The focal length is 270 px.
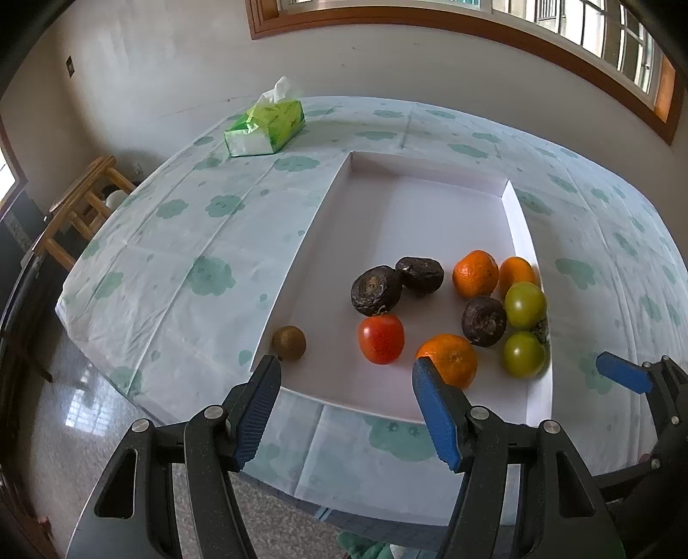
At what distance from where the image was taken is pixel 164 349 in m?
0.202

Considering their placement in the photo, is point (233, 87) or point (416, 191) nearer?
point (416, 191)

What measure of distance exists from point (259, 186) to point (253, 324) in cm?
20.7

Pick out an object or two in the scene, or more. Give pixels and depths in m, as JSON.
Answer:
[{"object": "shallow white tray", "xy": [424, 206], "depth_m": 0.277}, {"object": "cloud-print tablecloth", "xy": [193, 240], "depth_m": 0.279}]

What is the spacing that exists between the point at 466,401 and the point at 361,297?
0.119 m

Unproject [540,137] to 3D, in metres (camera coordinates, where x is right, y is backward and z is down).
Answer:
(0.621, -0.558, -0.487)

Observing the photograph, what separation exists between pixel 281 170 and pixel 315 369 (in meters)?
0.287

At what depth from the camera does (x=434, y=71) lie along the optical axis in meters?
0.553

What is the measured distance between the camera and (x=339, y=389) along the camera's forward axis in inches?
7.00

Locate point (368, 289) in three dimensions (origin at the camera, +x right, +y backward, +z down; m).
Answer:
(0.017, -0.190, -0.001)

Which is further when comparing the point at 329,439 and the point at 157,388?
the point at 157,388

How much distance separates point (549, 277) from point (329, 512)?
29.2cm

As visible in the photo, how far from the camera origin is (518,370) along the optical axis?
151 millimetres

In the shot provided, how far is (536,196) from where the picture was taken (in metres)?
0.294

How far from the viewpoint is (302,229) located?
27.1cm

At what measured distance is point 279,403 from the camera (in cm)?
17.7

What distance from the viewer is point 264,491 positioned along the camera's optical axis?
140mm

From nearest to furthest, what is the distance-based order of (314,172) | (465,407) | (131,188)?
1. (465,407)
2. (314,172)
3. (131,188)
